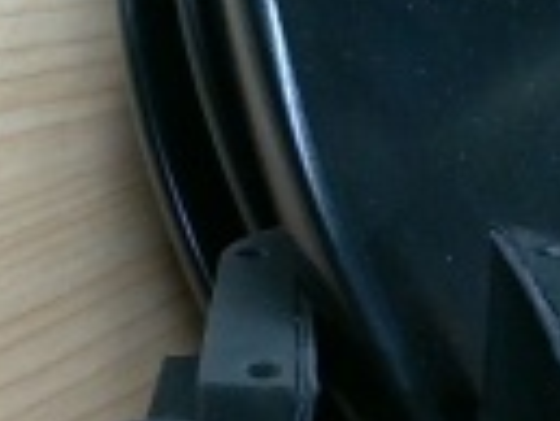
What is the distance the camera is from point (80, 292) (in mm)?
142

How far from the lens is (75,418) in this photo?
134 millimetres

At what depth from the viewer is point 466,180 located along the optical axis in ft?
0.54

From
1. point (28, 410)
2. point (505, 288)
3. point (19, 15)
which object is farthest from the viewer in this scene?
point (19, 15)

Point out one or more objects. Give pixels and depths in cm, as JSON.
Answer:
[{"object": "top plate", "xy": [484, 19], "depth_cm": 18.4}]

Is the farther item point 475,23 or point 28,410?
point 475,23

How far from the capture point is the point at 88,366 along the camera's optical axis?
0.453 feet

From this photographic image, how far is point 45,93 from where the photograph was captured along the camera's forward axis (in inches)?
5.97

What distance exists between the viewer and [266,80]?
0.09 m

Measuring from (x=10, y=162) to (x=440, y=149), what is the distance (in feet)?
0.23

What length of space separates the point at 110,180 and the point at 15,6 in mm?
32

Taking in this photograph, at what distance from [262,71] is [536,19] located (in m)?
0.12

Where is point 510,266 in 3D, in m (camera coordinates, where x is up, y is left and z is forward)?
(-0.006, -0.024, 0.098)

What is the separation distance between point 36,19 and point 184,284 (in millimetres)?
49

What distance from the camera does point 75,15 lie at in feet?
0.53

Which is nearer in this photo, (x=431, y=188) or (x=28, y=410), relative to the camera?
(x=28, y=410)

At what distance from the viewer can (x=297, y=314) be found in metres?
0.09

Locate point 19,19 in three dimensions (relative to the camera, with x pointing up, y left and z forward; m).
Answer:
(0.031, 0.042, 0.154)
